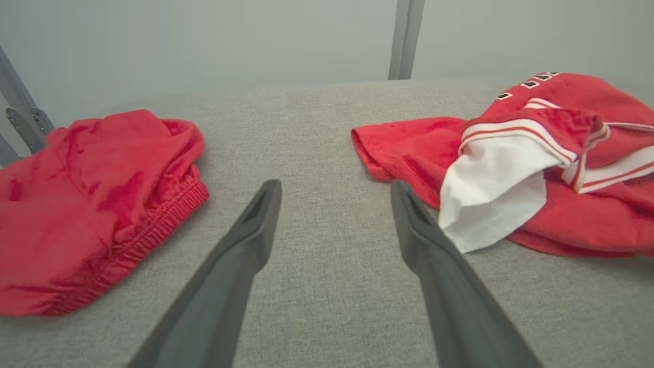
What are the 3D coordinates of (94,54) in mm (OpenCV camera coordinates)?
(-525, -293, 588)

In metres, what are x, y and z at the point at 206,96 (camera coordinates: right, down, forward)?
(-0.171, -0.125, 0.384)

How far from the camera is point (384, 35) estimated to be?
1.876ft

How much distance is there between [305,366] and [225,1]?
0.630 meters

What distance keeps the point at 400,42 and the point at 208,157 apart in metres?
0.499

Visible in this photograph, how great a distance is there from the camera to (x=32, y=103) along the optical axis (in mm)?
648

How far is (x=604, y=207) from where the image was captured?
18.9cm

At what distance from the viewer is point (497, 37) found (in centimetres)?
57.5

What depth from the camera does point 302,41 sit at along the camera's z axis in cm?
57.9

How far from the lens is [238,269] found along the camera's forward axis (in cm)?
7.4

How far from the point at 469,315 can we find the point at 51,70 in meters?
0.919

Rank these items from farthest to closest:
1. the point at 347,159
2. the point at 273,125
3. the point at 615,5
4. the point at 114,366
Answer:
1. the point at 615,5
2. the point at 273,125
3. the point at 347,159
4. the point at 114,366

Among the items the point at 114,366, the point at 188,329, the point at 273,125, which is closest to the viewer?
the point at 188,329

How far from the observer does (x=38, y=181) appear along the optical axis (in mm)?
232

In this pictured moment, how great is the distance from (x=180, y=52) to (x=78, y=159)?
0.443 meters

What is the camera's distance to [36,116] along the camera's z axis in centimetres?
66.3

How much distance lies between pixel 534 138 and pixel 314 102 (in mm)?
253

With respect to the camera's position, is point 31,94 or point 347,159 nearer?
point 347,159

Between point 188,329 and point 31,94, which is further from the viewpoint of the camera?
point 31,94

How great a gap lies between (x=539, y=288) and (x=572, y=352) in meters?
0.038

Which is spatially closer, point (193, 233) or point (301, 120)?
point (193, 233)

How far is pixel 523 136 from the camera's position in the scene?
7.36 inches

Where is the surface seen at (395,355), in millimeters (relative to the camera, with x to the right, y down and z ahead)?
(38, 95, 154)
